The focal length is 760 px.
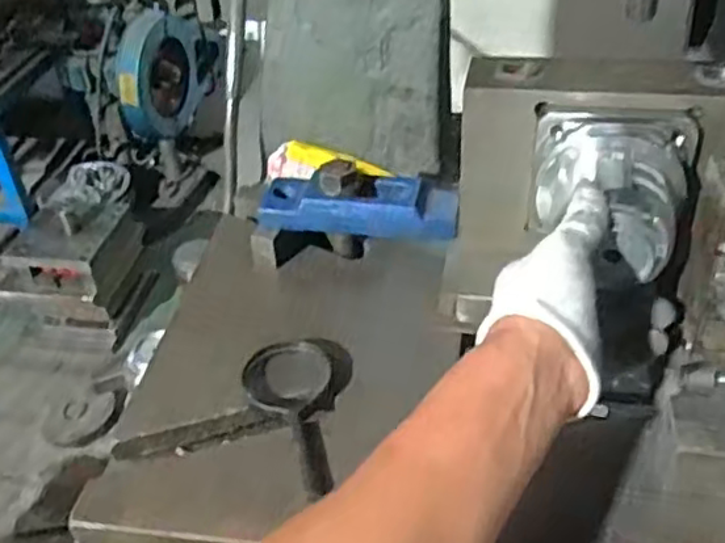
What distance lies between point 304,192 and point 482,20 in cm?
157.0

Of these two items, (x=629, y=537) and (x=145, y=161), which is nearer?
(x=629, y=537)

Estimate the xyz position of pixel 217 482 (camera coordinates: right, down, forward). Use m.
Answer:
(-0.089, 0.129, 0.465)

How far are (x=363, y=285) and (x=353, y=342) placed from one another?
0.069 meters

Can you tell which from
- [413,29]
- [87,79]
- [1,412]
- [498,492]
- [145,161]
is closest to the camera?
[498,492]

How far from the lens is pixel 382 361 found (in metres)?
0.558

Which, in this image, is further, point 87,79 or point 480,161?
point 87,79

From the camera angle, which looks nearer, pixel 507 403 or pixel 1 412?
pixel 507 403

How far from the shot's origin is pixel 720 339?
466 millimetres

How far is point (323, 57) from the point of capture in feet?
2.159

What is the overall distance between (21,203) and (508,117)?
1.588 meters

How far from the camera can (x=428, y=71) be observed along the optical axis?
2.141 ft

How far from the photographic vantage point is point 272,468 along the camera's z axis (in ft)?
1.542

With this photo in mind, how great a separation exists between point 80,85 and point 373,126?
130.9 cm

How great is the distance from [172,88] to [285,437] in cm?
140.8

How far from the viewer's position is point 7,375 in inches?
62.98

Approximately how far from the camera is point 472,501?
0.317m

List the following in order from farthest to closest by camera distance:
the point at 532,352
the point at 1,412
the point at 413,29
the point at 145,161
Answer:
1. the point at 145,161
2. the point at 1,412
3. the point at 413,29
4. the point at 532,352

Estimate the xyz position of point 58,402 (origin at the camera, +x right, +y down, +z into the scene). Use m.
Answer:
(-0.592, 0.254, 1.475)

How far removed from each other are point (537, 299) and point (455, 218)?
8.45 inches

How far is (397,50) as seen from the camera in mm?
645

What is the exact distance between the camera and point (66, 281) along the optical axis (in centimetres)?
155.3

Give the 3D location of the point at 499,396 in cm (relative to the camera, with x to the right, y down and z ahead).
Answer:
(6.3, 5.7, 34.6)
